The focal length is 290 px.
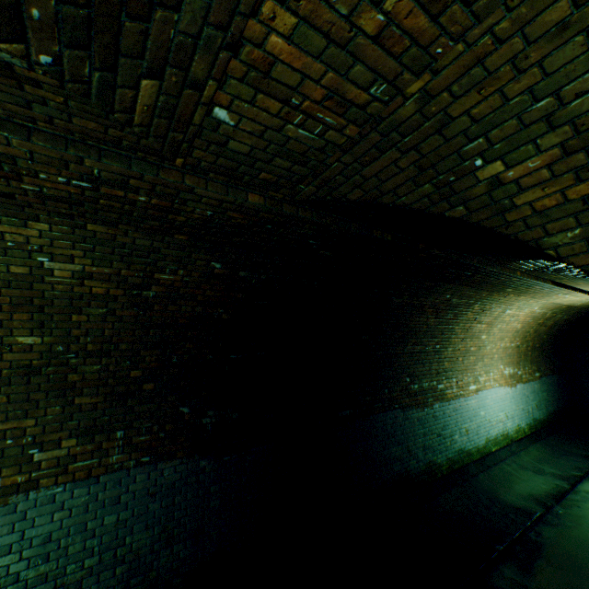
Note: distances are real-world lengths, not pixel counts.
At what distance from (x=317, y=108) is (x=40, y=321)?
338 centimetres

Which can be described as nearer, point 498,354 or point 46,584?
point 46,584

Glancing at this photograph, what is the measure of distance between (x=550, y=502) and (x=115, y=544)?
28.3 feet

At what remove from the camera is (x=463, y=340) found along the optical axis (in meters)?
8.07

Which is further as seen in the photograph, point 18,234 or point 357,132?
point 18,234

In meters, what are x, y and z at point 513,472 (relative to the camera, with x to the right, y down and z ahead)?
(5.85, 4.75, 7.85)

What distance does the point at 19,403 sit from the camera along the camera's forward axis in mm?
3145

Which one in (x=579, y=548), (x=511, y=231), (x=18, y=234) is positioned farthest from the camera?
(x=579, y=548)

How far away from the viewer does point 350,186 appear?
2201 millimetres

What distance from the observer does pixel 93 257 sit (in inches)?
112

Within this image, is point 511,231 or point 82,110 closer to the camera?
point 82,110

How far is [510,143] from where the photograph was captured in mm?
1638

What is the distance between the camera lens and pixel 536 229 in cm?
193

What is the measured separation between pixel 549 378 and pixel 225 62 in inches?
616

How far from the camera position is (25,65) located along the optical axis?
1076 mm

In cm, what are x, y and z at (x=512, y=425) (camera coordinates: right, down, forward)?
(692, 417, 936)

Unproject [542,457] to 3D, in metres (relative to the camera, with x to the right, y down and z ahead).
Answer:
(7.44, 4.90, 8.84)

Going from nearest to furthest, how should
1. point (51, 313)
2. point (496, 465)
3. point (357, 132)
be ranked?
point (357, 132) < point (51, 313) < point (496, 465)

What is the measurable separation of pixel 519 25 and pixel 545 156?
2.35 ft

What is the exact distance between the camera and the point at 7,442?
3.08m

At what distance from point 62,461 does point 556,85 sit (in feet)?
16.9

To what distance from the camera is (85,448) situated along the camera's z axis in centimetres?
343

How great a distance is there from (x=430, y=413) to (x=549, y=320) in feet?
23.7
